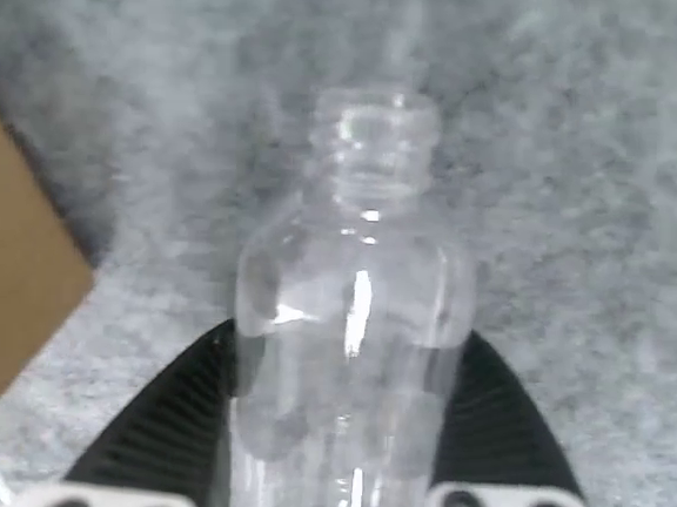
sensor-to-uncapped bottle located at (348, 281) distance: 11 centimetres
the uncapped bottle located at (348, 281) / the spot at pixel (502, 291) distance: 4 centimetres
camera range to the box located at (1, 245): 10 centimetres
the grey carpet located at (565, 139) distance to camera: 10 centimetres
